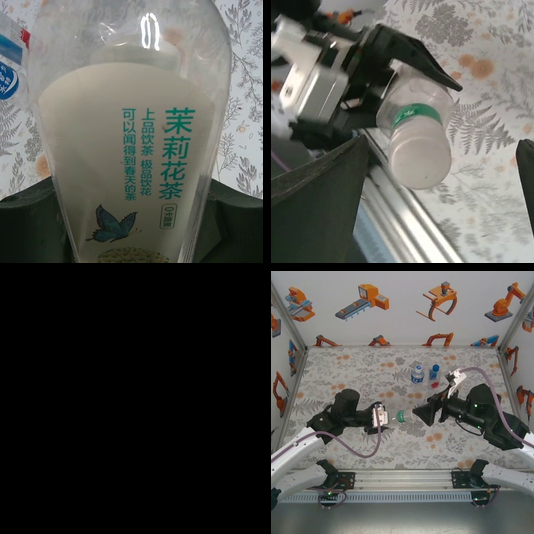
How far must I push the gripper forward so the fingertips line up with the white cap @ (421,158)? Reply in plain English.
Something like 1.1 centimeters.

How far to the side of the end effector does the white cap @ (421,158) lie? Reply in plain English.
About 1.3 centimeters to the left, I think.

